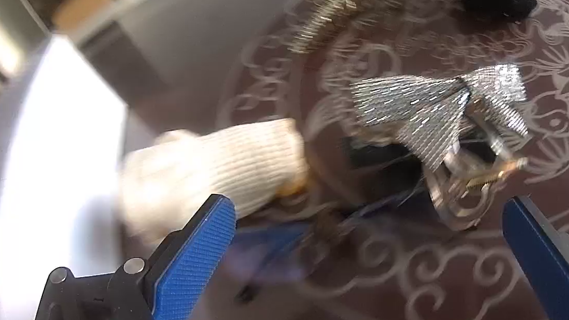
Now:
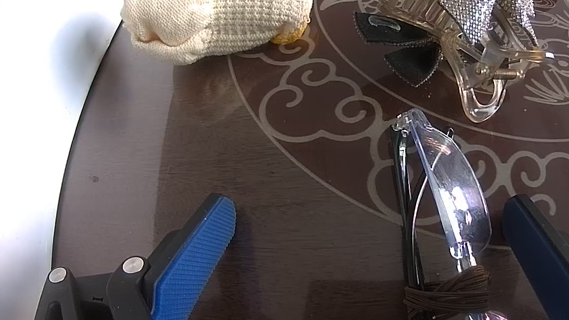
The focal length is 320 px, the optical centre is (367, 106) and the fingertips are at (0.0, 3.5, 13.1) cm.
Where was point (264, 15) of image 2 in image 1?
[257, 182]
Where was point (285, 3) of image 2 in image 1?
[273, 163]
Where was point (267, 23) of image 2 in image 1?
[264, 187]
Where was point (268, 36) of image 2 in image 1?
[270, 196]
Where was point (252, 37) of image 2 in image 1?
[255, 202]
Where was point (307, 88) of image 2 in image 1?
[326, 238]
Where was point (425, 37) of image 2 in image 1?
[408, 152]
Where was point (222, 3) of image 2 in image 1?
[214, 186]
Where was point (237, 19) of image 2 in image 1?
[234, 193]
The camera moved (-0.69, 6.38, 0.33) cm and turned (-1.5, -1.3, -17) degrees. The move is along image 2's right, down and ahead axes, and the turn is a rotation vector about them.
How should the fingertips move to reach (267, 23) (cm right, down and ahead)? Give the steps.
Match in image 1: (264, 187)
Lens distortion: small
Without the rotation = (264, 187) rotated by (1.5, 1.3, 17) degrees = (255, 146)
Disparity in y = 146 - 23 = 123 px
Pixels from centre = 146 - 106 = 40 px
Depth = (focal length * move down - pixels from centre * move ahead) / disparity = (320 * 6.38 - 40 * 0.33) / 123 = (2041.6 - 13.2) / 123 = 2028.4 / 123 = 16.5 cm
Right of the camera ~ -5.5 cm
Down from the camera ~ -4.6 cm
From the fingertips = (right, down, depth) - fingertips = (-5.5, -4.6, 16.5) - (0.0, 3.5, 13.1) = (-5.5, -8.1, 3.4) cm
Between the fingers? no
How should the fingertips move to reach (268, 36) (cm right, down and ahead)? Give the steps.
Match in image 1: (270, 196)
Lens distortion: small
Without the rotation = (270, 196) rotated by (1.5, 1.3, 17) degrees = (258, 156)
Disparity in y = 156 - 36 = 120 px
Pixels from centre = 156 - 106 = 50 px
Depth = (focal length * move down - pixels from centre * move ahead) / disparity = (320 * 6.38 - 50 * 0.33) / 120 = (2041.6 - 16.5) / 120 = 2025.1 / 120 = 16.9 cm
Right of the camera ~ -5.5 cm
Down from the camera ~ -3.9 cm
From the fingertips = (right, down, depth) - fingertips = (-5.5, -3.9, 16.9) - (0.0, 3.5, 13.1) = (-5.5, -7.4, 3.8) cm
Between the fingers? no
